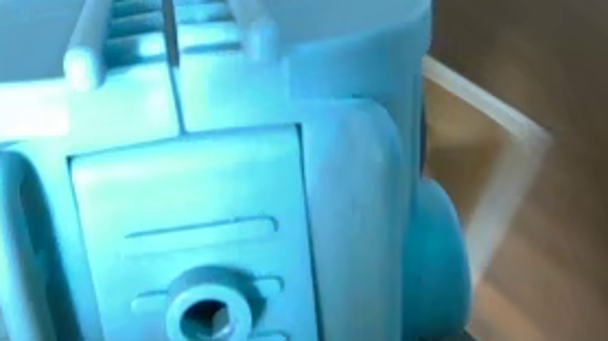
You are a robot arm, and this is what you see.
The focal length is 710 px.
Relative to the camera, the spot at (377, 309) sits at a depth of six centimetres.
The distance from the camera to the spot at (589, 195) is thirty-six centimetres.
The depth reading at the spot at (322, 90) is six centimetres.
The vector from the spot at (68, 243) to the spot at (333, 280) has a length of two centimetres.
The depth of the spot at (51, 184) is six centimetres.
